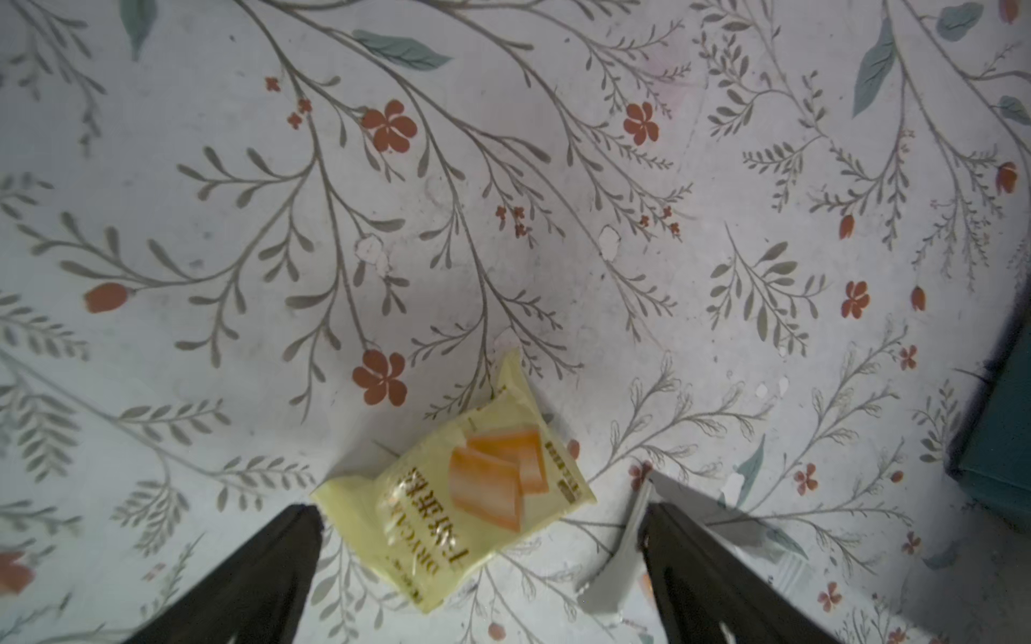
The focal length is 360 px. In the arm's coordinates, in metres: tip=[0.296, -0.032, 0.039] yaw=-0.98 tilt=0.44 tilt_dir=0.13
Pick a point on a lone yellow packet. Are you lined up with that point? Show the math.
Lone yellow packet: pixel (463, 497)
Going straight down, the gripper lands at: (481, 495)
Offset right in the picture ≈ -0.005 m
Offset up in the picture ≈ 0.000 m
Picture right, in the arm's axes = (cos(yaw), sin(yaw)) = (cos(-0.98), sin(-0.98)) = (0.557, -0.830)
Picture up, in the arm's axes = (-sin(yaw), cos(yaw)) = (0.830, 0.557)
Move = offset right × picture right + offset up × picture up = -0.005 × (0.557, -0.830) + 0.000 × (0.830, 0.557) = (-0.003, 0.004) m
Target = tip + move = (0.296, -0.032) + (-0.003, 0.004) = (0.293, -0.028) m
Length of the move = √((-0.003)² + 0.004²) = 0.005 m
Lined up (within 0.02 m)? 0.005 < 0.02, so yes
